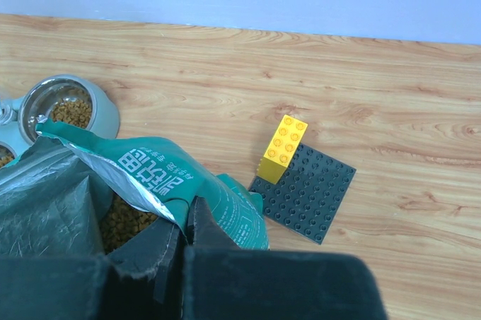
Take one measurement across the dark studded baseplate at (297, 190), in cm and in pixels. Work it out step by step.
Actual size: about 12.6 cm
Endpoints: (281, 224), (317, 151)
Size in the image = sqrt((317 - 281)^2 + (224 - 151)^2) = 81 px
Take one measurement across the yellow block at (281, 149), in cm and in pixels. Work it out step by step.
Actual size: about 3.1 cm
Endpoints: (269, 143), (292, 155)
Size in the image = sqrt((292 - 269)^2 + (155 - 143)^2) = 26 px
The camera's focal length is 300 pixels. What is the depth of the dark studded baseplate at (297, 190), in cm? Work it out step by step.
Depth = focal length * actual size / size in the image = 300 * 12.6 / 81 = 46.7 cm
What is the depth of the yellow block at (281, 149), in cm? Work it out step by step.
Depth = focal length * actual size / size in the image = 300 * 3.1 / 26 = 35.8 cm
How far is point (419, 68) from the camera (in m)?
0.494
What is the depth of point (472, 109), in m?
0.470
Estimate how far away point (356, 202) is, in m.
0.456
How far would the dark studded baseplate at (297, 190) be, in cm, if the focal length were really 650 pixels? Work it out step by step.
Depth = focal length * actual size / size in the image = 650 * 12.6 / 81 = 101.1 cm
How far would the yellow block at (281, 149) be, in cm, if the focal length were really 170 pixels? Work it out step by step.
Depth = focal length * actual size / size in the image = 170 * 3.1 / 26 = 20.3 cm
